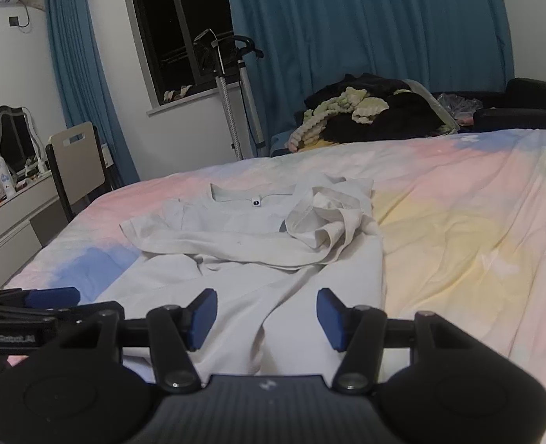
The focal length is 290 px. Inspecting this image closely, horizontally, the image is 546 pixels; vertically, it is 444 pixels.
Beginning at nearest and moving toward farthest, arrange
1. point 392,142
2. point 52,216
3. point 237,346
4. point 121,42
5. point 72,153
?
point 237,346, point 392,142, point 72,153, point 52,216, point 121,42

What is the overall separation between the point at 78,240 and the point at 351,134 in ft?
3.589

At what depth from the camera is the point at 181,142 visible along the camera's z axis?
1.793 metres

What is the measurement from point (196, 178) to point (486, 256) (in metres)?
0.617

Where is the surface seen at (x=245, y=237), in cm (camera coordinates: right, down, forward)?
(-3.1, 1.7, 33.0)

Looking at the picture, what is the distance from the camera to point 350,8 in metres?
1.245

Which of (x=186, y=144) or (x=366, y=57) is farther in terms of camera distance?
(x=186, y=144)

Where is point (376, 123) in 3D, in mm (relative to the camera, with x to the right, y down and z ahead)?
(421, -400, 1092)

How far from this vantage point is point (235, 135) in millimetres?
1350

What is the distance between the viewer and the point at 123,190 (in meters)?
0.740

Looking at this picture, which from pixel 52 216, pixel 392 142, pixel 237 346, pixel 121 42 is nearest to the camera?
pixel 237 346

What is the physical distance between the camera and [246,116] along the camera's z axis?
4.332ft

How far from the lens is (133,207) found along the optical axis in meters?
0.620

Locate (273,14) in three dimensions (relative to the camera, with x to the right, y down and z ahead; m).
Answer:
(0.009, -1.131, 1.301)

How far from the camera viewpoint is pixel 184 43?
1.593m

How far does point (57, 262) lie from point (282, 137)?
47.77 inches

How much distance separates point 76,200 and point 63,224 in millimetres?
365

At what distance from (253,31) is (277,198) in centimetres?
128.4

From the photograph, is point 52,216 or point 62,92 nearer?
point 52,216

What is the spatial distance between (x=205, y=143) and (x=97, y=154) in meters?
0.698

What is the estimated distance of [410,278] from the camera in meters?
0.276

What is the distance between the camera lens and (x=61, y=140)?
3.342 ft

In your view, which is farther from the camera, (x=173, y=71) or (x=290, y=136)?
(x=173, y=71)
